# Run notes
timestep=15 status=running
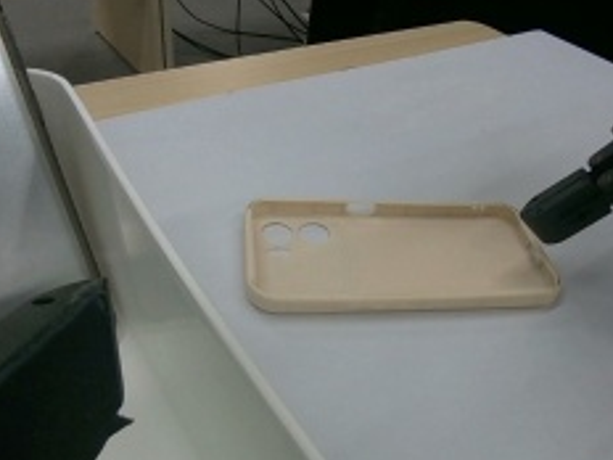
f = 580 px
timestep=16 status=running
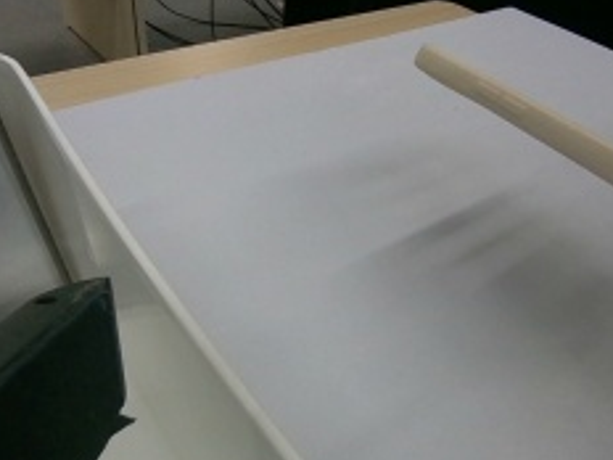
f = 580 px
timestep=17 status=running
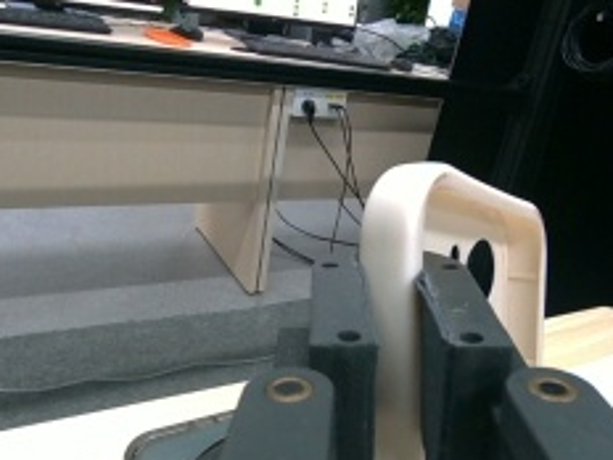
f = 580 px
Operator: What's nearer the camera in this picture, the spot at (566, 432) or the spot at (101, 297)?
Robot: the spot at (566, 432)
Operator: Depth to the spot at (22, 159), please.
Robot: 1426 millimetres
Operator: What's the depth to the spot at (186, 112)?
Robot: 1526 millimetres
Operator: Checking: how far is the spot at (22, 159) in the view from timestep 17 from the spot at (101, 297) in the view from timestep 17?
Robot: 493 millimetres
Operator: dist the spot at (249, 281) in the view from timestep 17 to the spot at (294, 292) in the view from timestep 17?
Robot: 160 millimetres
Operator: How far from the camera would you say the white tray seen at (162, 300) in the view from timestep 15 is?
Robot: 188 millimetres
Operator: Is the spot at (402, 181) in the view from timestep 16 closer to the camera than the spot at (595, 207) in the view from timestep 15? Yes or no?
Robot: no
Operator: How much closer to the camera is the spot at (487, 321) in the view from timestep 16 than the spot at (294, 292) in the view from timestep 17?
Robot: 1636 millimetres
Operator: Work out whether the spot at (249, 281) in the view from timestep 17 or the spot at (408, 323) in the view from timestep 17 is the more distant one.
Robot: the spot at (249, 281) in the view from timestep 17
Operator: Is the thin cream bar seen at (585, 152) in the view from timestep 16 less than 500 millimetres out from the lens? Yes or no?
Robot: yes
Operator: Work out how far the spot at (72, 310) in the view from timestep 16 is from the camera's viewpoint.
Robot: 83 millimetres
